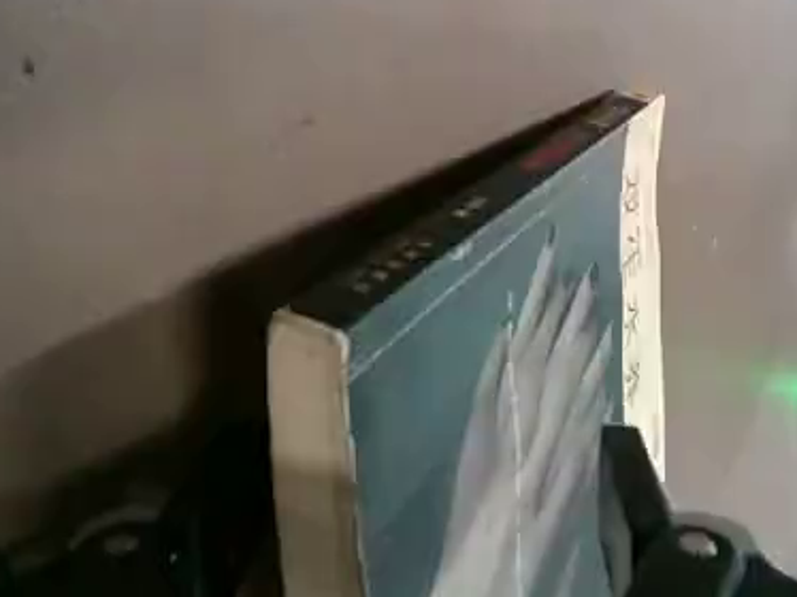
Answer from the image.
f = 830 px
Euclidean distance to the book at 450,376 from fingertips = 0.017 metres
